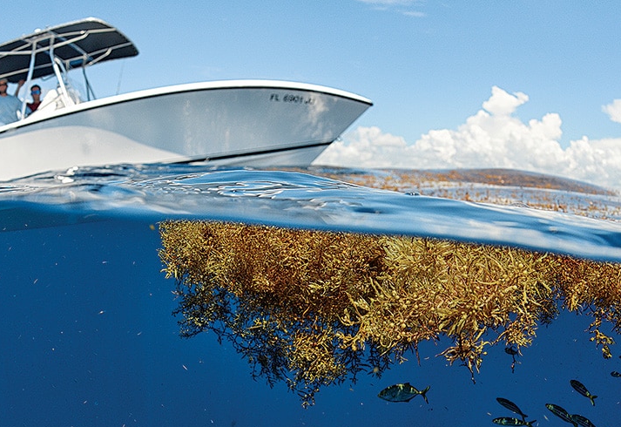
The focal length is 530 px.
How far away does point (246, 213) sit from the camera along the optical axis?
7277 mm

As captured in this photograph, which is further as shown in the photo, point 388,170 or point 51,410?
point 388,170

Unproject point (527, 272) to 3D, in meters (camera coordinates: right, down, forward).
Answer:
(2.24, 0.61, 5.70)

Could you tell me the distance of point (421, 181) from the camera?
13.7m

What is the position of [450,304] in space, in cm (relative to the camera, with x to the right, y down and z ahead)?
(125, 81, 485)

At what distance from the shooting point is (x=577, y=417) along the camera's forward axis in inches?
182

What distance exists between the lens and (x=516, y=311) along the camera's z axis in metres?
5.17

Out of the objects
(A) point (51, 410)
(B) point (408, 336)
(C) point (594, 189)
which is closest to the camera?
(B) point (408, 336)

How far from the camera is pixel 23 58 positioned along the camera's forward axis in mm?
11250

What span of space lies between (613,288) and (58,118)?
9.07m

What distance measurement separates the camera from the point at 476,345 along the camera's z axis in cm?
510

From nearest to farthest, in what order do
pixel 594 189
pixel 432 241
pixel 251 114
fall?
pixel 432 241 < pixel 251 114 < pixel 594 189

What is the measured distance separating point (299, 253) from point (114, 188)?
4.09 metres

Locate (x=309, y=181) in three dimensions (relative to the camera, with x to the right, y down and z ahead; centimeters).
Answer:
(-2, -50, 830)

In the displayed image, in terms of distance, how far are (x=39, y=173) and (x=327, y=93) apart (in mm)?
5806

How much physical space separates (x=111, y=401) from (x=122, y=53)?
757 cm

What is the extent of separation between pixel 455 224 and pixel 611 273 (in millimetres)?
1865

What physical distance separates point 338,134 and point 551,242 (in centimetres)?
550

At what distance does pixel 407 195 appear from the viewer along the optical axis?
7501 mm

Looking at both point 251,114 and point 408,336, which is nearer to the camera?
point 408,336

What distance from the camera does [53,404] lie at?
8.12 metres

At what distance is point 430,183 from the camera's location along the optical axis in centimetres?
1355
